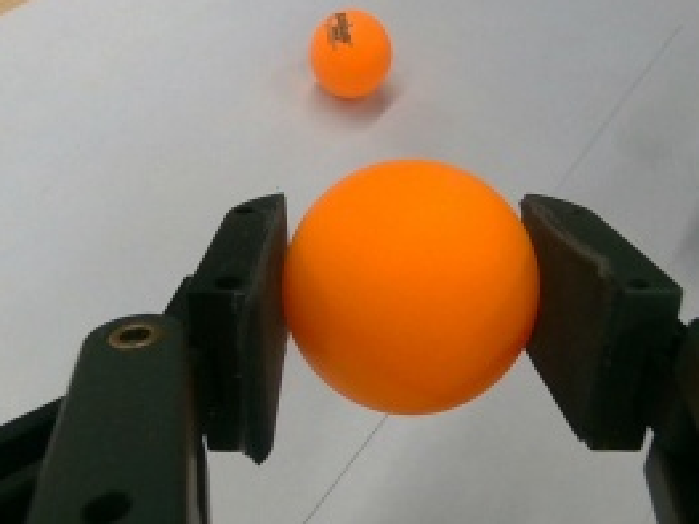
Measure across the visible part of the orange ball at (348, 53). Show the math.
Real size ≈ 3.6 cm
Edges: (312, 53), (389, 53)
Apparent size = 389 - 312 = 77 px
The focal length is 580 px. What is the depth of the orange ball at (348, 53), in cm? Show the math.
Depth = focal length · real size / apparent size = 580 · 3.6 / 77 = 27.1 cm
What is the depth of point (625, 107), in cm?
30.7
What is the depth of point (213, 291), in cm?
7.8
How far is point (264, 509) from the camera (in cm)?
19.1
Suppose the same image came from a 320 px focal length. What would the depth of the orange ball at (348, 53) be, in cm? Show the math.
Depth = focal length · real size / apparent size = 320 · 3.6 / 77 = 15.0 cm
